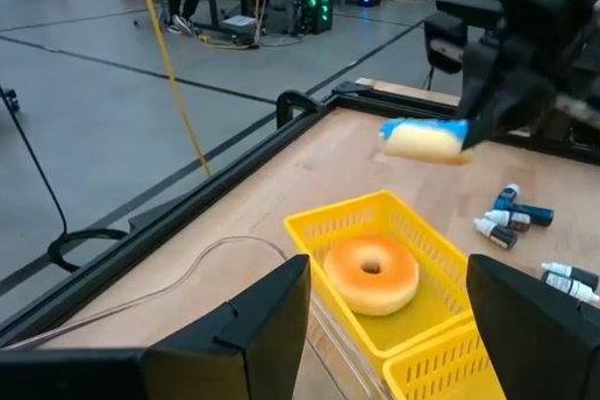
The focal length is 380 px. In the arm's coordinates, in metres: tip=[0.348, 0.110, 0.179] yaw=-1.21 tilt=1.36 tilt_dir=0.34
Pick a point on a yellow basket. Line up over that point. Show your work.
Yellow basket: pixel (375, 214)
Where the gripper would land: below the picture
Error right in the picture: about 0.019 m
Error up in the picture: about 0.217 m
Picture right, in the arm's axes = (cos(yaw), sin(yaw)) = (cos(-1.21), sin(-1.21)) = (0.353, -0.936)
Picture up, in the arm's axes = (-sin(yaw), cos(yaw)) = (0.936, 0.353)
Move = error right * picture right + error up * picture up = 0.019 * (0.353, -0.936) + 0.217 * (0.936, 0.353) = (0.210, 0.059) m
New position = tip + move = (0.348, 0.110) + (0.210, 0.059) = (0.558, 0.169) m
Length of the move = sqrt(0.210^2 + 0.059^2) = 0.218 m
Lined up before the move (within 0.02 m)? 0.218 >= 0.02, so no
